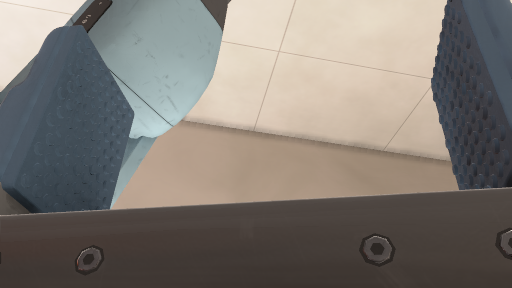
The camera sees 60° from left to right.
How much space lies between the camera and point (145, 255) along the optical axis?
68 mm

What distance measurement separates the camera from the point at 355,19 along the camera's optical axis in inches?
52.68

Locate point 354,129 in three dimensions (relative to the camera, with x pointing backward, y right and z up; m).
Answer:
(-1.757, 0.387, 0.057)

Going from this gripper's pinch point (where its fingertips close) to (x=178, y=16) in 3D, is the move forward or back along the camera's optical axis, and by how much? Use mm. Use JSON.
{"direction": "forward", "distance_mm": 344}

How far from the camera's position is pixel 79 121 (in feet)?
0.383

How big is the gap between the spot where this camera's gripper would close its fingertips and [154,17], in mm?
356

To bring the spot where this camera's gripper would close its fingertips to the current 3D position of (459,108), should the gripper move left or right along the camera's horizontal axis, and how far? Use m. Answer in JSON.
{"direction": "right", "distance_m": 0.046}

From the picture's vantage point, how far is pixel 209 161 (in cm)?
165.9

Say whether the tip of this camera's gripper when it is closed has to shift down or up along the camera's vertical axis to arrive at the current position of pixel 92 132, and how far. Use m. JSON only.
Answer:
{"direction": "down", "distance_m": 0.022}

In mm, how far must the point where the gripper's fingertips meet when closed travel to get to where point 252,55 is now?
1364

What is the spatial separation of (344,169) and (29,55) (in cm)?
120.8

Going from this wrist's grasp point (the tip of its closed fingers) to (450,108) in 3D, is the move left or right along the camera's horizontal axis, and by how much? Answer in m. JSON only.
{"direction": "right", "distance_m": 0.046}

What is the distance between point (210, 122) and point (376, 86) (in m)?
0.640

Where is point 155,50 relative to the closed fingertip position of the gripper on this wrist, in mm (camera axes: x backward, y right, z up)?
(-327, -105, 70)

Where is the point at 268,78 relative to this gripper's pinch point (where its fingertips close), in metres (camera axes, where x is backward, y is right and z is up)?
(-1.420, 0.040, 0.202)

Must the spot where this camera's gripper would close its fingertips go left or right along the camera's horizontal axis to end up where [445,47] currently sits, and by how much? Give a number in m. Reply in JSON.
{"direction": "right", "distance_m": 0.046}

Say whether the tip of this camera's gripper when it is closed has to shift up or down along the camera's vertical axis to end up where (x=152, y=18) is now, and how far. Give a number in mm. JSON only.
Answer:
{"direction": "up", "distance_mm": 101}

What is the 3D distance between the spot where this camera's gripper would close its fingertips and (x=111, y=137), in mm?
52

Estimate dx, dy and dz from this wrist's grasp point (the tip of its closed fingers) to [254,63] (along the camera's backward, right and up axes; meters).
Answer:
(-1.366, -0.008, 0.244)
